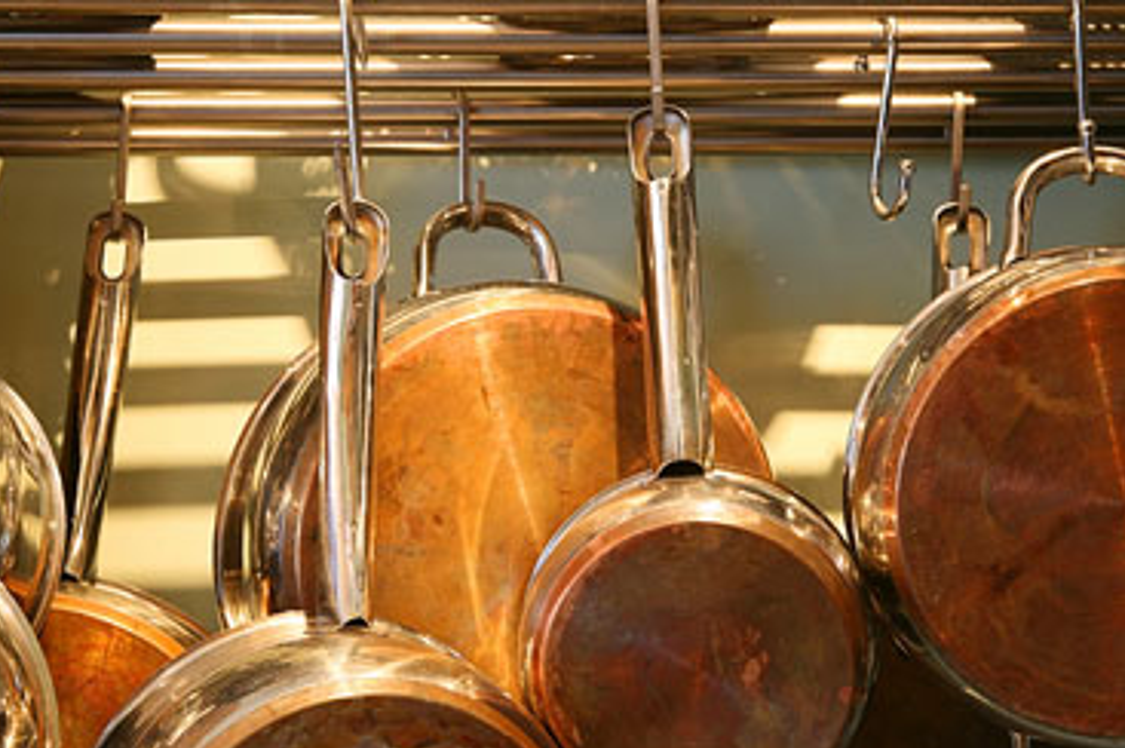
Q: Check whether the distance from the camera to the pot hanging loop located at (884, 133) is below 0.9 m.
A: no
Q: What's the camera depth reading for the long metal handle located at (347, 396)?
A: about 1.23 m
Q: Between the pot hanging loop located at (884, 133) and the copper skillet located at (694, 590), how far is it?
A: about 0.25 m
Q: Find the distance between the long metal handle located at (347, 396) and point (1025, 354).
A: about 0.29 m
Q: what's the real distance point (780, 246) to the metal ring on pan handle located at (1077, 170)
A: about 0.19 m
Q: I need to know which is nearer the camera, point (780, 246) or the copper skillet located at (694, 590).
A: the copper skillet located at (694, 590)
Q: What is the Euclidean distance between point (298, 709) and point (424, 538)?
A: about 0.16 m
